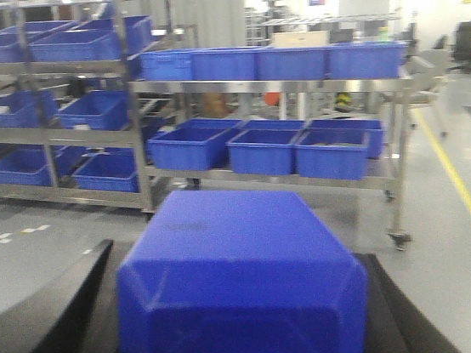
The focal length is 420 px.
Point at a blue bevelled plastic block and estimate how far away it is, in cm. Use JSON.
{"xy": [242, 297], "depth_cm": 7.3}
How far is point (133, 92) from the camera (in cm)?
230.0
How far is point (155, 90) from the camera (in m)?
2.284
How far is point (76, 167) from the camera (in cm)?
300.7
